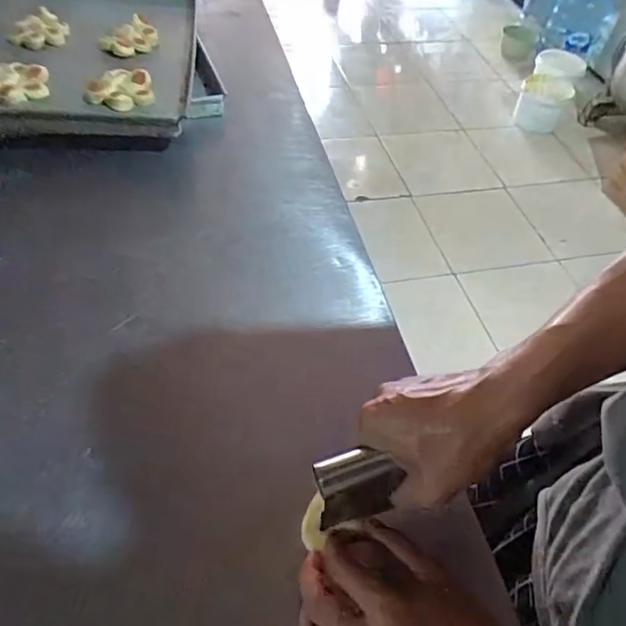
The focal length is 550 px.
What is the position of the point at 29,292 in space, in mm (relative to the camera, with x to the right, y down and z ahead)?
(-261, -19, 505)

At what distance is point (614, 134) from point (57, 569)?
2766 millimetres

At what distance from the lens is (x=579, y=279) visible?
75.11 inches

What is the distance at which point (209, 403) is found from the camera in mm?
489

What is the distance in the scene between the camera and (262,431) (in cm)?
48.5

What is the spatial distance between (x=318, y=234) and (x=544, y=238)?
1.624m

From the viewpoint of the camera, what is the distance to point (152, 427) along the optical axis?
473mm

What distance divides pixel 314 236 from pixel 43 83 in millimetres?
397

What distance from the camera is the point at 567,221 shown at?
81.89 inches

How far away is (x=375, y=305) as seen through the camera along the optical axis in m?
0.574

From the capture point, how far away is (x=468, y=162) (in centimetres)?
219.9

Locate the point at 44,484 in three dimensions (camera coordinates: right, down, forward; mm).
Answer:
(-208, 133, 427)

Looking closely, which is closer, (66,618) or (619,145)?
(66,618)

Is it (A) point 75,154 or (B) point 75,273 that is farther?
(A) point 75,154

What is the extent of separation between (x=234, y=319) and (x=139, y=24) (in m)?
0.536

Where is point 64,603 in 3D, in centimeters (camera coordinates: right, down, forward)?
(-17.8, 20.8, 39.4)

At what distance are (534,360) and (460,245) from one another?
65.24 inches

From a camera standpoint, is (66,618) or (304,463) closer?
(66,618)

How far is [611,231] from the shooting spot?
207.3 cm

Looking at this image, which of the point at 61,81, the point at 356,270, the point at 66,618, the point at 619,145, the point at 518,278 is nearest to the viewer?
the point at 66,618

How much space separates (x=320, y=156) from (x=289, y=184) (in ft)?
0.277

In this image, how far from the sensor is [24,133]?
62.8cm

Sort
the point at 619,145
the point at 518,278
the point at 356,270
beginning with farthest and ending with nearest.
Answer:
the point at 619,145
the point at 518,278
the point at 356,270
